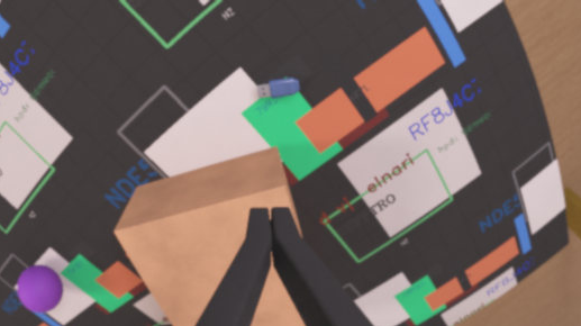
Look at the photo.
<question>How far in front of the tool tip does the box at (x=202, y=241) sit along the gripper's axis, ignoring sideways offset?</question>
<answer>Roughly 13.3 centimetres.</answer>
<question>Please check if the fingers are aligned to the plug within 4 centimetres. Yes or no?</question>
<answer>Yes.</answer>
<question>Where does the ball sit laterally compared with the fingertips?</question>
<answer>27.1 centimetres to the left.</answer>
<question>What is the current distance between the fingertips and point (x=447, y=155)?</question>
<answer>Roughly 32.1 centimetres.</answer>
<question>Is the box leftward or rightward of the gripper?</question>
<answer>Left.</answer>
